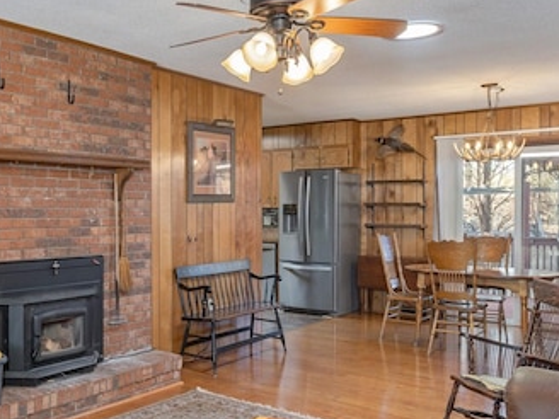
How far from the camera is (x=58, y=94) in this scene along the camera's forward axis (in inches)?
165

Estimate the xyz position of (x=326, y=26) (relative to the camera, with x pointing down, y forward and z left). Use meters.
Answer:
(-0.80, 2.80, -0.20)

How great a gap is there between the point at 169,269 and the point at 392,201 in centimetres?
361

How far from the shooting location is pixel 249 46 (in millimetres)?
2660

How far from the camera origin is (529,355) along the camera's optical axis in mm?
3184

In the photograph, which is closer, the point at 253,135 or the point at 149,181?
the point at 149,181

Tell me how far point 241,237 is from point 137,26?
253 centimetres

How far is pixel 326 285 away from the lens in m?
7.59

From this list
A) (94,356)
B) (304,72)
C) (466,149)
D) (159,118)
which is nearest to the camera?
(304,72)

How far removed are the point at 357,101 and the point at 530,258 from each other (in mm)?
2653

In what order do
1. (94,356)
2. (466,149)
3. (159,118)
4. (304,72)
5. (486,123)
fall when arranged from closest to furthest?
(304,72)
(94,356)
(159,118)
(466,149)
(486,123)

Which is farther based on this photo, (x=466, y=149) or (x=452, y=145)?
(x=452, y=145)

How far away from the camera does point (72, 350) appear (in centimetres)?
404

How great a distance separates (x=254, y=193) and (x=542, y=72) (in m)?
2.74

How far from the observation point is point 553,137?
22.2 ft

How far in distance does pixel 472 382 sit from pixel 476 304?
8.77ft

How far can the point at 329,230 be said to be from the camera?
7549 mm

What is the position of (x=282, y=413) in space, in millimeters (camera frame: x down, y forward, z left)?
(1326, 3870, -15)

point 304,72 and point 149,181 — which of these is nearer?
point 304,72

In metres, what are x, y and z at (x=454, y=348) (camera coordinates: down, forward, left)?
(1.33, 5.83, -1.65)

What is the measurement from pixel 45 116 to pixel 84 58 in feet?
1.86

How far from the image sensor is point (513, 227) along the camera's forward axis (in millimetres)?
7123

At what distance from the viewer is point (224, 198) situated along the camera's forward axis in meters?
5.75
